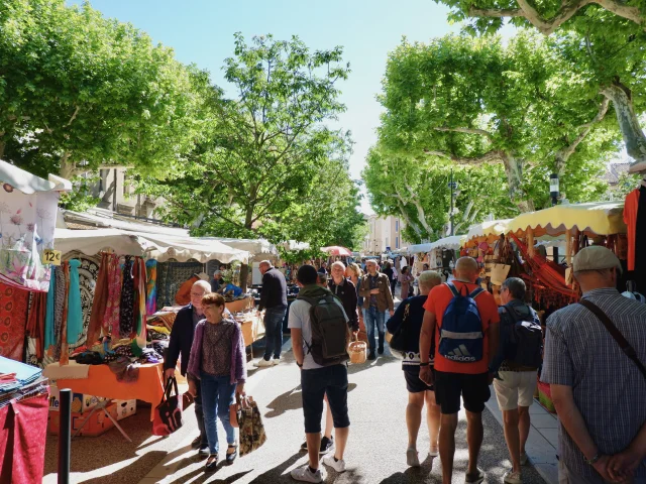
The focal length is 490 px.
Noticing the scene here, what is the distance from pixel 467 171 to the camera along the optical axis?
105ft

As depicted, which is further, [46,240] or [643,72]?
[643,72]

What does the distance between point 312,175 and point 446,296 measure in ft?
36.7

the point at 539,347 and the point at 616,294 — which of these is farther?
the point at 539,347

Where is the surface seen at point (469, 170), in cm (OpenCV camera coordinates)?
(966, -468, 3194)

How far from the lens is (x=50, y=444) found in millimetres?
4992

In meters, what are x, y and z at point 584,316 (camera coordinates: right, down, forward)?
(1.23, 0.35, 2.29)

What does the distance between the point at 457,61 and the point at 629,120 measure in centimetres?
1027

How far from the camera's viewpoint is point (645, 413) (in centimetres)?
223

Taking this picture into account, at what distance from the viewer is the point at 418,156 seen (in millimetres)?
18734

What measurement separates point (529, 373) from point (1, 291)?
499cm

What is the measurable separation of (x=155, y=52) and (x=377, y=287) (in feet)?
37.4

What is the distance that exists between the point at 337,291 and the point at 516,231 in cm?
280

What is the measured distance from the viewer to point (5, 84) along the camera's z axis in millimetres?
10898

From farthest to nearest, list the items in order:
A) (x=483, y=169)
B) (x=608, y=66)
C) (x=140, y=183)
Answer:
1. (x=483, y=169)
2. (x=140, y=183)
3. (x=608, y=66)

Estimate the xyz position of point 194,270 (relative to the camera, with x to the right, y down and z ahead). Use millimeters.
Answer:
(-3597, 804, 13570)

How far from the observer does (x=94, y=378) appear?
5305mm

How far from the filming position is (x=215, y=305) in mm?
4426

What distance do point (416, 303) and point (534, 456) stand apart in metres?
1.80

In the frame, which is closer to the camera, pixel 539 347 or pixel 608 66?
pixel 539 347

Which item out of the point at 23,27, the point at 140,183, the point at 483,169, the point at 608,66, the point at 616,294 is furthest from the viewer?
the point at 483,169

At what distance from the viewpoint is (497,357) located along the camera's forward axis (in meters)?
4.04

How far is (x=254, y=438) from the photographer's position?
4.27m
